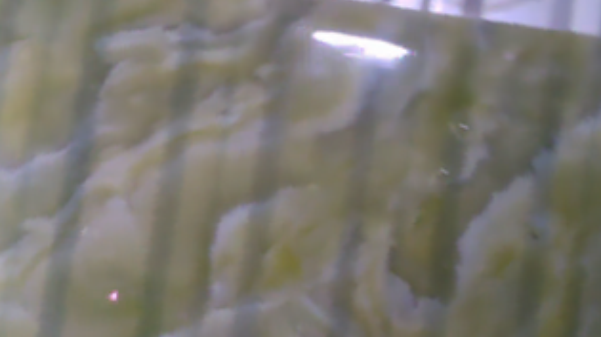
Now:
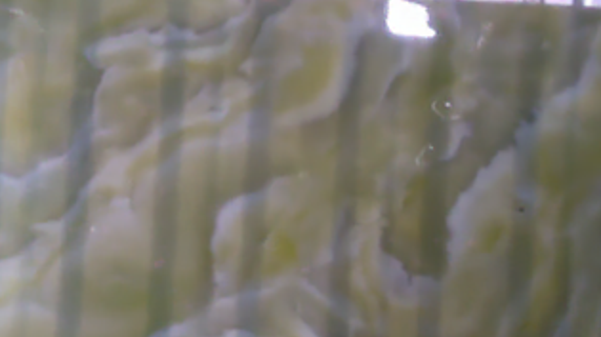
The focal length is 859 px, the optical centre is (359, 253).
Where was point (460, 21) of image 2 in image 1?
[485, 43]
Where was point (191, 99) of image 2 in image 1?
[202, 102]
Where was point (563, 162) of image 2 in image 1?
[580, 192]
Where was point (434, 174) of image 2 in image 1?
[447, 195]
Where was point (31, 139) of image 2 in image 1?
[28, 131]
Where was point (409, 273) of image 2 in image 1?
[415, 295]
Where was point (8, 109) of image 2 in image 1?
[6, 98]
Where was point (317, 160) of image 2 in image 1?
[329, 173]
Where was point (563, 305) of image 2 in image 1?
out of view
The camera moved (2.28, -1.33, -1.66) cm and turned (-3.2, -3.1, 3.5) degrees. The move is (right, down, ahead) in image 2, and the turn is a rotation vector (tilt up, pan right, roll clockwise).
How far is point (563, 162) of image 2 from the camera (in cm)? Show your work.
Same point in image 1: (580, 192)
Lens distortion: small
With the camera's turn undone = (580, 192) rotated by (3.2, 3.1, -3.5) degrees = (626, 127)
Disparity in x = 626 - 563 = 63 px
Pixels from centre = 626 - 359 = 267 px
Depth = (focal length · move right - pixels from centre · move ahead) / disparity = (859 · 2.28 - 267 · (-1.66)) / 63 = (1958.52 - (-443.22)) / 63 = 2401.74 / 63 = 38.1 cm
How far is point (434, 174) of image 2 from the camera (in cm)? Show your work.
Same point in image 1: (447, 195)
Lens distortion: small
With the camera's turn undone = (447, 195) rotated by (3.2, 3.1, -3.5) degrees = (490, 139)
Disparity in x = 490 - 434 = 56 px
Pixels from centre = 490 - 359 = 131 px
Depth = (focal length · move right - pixels from centre · move ahead) / disparity = (859 · 2.28 - 131 · (-1.66)) / 56 = (1958.52 - (-217.46)) / 56 = 2175.98 / 56 = 38.9 cm
